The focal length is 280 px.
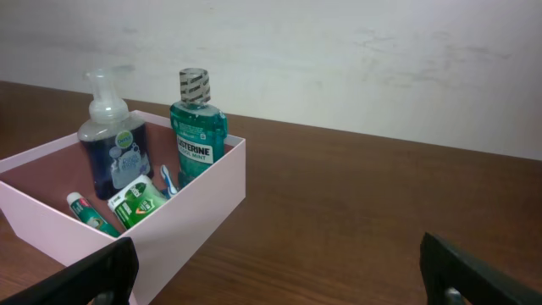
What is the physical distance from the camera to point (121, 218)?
319 millimetres

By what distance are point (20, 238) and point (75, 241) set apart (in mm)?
141

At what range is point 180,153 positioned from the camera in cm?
35.1

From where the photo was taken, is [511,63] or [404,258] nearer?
[404,258]

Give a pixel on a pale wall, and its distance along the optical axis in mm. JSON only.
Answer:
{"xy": [356, 59], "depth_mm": 540}

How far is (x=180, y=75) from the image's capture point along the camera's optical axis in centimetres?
29.9

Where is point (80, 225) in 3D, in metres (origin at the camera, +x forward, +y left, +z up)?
(0.215, 0.148, -0.059)

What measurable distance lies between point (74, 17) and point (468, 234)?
0.91 metres

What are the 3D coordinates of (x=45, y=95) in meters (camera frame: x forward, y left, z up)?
(0.740, 0.607, 0.153)

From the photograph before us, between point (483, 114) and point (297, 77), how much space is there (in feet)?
1.20

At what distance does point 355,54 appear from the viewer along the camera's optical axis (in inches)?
21.10

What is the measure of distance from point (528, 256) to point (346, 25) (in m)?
0.44

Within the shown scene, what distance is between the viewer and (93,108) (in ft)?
1.09

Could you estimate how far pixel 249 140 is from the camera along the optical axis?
55.4 centimetres

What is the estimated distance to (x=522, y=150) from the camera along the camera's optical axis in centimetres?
52.6

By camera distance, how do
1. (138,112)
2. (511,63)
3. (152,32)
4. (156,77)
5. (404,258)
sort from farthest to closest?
(156,77) → (152,32) → (511,63) → (138,112) → (404,258)

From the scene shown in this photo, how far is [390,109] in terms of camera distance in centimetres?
56.5

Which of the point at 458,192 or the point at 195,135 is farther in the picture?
the point at 458,192
